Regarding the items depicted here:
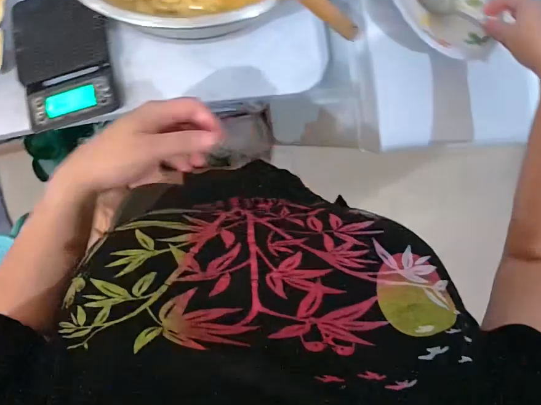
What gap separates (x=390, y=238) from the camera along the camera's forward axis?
10.29 inches

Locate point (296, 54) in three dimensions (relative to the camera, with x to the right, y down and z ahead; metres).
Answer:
(0.038, -0.197, 0.477)

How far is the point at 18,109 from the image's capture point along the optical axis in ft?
1.34

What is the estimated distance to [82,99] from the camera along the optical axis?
16.67 inches

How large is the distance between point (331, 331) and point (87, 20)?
1.519ft

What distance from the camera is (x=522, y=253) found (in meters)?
0.30

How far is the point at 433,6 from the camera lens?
388 mm

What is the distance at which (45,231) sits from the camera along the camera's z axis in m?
0.26

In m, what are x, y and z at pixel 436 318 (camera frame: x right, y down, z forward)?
(0.106, 0.073, 0.216)

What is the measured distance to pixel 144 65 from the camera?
17.55 inches

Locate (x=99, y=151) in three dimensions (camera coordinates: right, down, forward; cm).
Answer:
(-13.2, -3.9, 27.1)

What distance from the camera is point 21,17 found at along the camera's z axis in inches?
15.47

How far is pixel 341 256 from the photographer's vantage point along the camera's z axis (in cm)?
24.0
